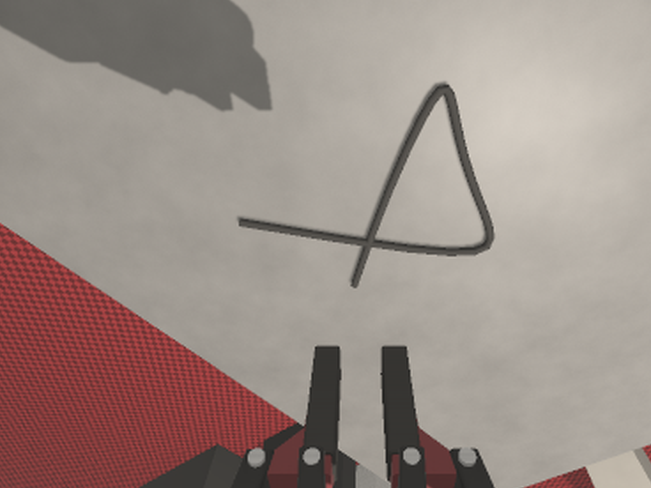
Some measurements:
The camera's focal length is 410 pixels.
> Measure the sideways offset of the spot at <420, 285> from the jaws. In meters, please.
right by 0.055
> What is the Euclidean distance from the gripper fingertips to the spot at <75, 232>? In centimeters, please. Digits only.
31.0
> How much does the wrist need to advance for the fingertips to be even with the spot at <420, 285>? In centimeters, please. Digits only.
18.7
